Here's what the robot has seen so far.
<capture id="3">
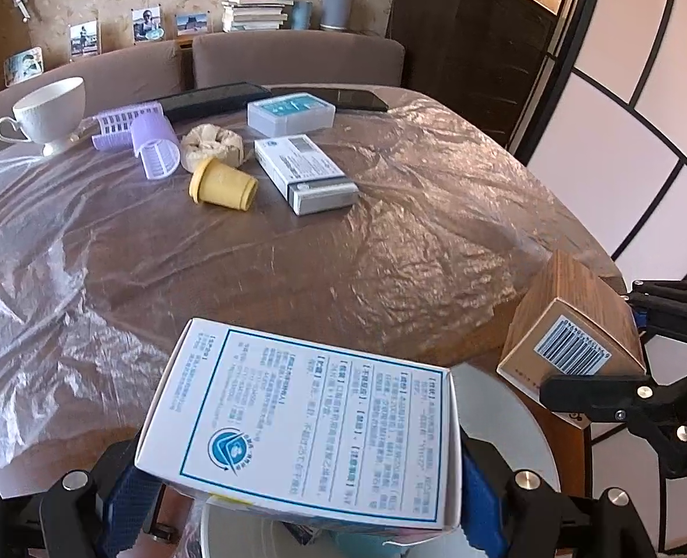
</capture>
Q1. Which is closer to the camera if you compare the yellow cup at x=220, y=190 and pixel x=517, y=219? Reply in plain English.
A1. Going with the yellow cup at x=220, y=190.

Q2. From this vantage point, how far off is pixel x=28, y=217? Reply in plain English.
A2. Maybe 21.2 centimeters.

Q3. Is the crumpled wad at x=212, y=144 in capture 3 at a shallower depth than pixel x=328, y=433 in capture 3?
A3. No.

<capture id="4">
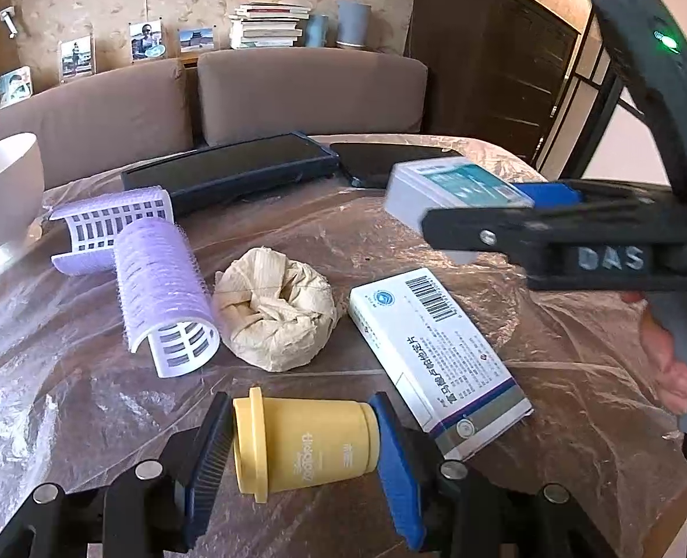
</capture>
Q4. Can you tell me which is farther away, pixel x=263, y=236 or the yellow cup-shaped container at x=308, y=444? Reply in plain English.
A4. It's pixel x=263, y=236.

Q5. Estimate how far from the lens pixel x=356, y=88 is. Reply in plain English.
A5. Somewhere near 126.7 centimeters.

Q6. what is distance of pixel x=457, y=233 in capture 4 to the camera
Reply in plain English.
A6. 14.6 centimeters, roughly.

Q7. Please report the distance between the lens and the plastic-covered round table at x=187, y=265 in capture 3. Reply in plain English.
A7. Somewhere near 20.7 centimeters.

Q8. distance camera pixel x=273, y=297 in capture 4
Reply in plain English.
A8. Close to 15.6 centimeters.

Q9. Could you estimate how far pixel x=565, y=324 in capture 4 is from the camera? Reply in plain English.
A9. Looks like 21.0 centimeters.

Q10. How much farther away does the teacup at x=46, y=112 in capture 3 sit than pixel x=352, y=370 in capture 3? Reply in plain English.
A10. The teacup at x=46, y=112 in capture 3 is 14.2 centimeters farther back.

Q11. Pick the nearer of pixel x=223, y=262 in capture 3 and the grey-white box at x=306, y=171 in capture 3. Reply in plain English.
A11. Pixel x=223, y=262 in capture 3, I think.

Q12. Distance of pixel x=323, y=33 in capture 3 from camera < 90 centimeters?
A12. No.

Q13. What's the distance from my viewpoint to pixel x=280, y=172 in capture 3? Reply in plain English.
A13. I'd say 26.3 centimeters.

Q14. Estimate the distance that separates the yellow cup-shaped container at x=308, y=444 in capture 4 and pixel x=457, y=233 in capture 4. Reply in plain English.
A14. Looks like 10.3 centimeters.

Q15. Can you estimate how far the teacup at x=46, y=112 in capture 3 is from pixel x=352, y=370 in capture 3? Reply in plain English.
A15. About 37.3 centimeters.

